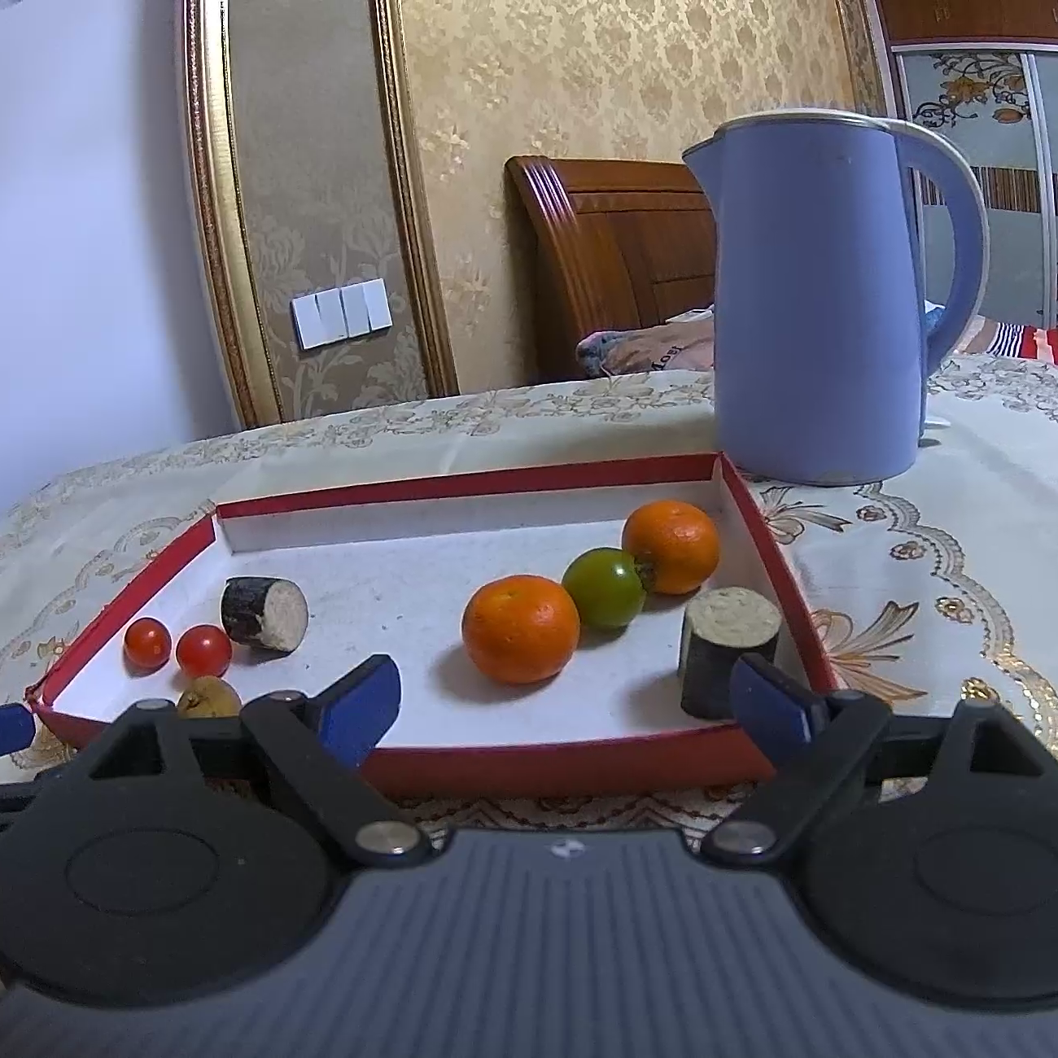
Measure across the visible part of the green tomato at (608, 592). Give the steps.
Actual span ≈ 3.3 cm
Edge pixels: (587, 552), (626, 625)
Span in pixels = √((626 - 587)² + (625 - 552)²) = 83 px
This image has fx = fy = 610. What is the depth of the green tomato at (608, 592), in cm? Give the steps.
Depth = focal length · actual span / span in pixels = 610 · 3.3 / 83 = 24.3 cm
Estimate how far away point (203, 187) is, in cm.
73.7
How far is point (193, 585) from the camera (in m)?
0.318
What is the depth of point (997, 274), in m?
2.560
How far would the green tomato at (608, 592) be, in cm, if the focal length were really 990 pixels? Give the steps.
Depth = focal length · actual span / span in pixels = 990 · 3.3 / 83 = 39.4 cm
